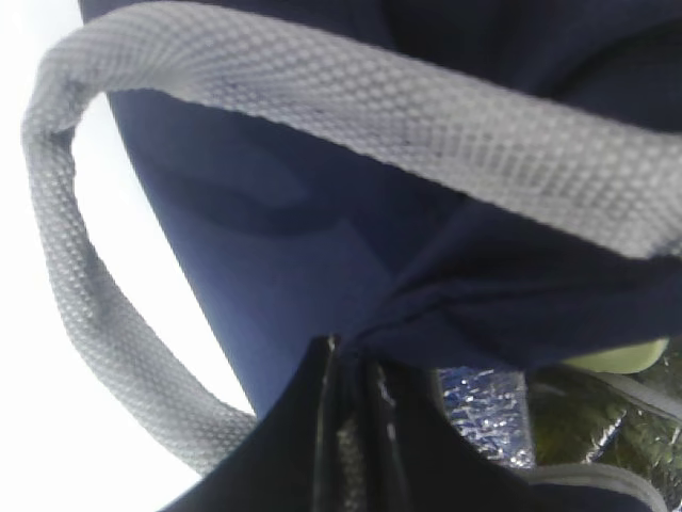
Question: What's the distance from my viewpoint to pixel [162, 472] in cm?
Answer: about 22.1 cm

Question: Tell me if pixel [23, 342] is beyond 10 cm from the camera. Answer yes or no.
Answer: yes

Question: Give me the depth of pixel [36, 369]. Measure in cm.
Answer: about 19.5 cm

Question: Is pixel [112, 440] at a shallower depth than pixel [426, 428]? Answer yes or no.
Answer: no

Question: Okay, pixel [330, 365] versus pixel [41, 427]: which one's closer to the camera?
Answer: pixel [330, 365]

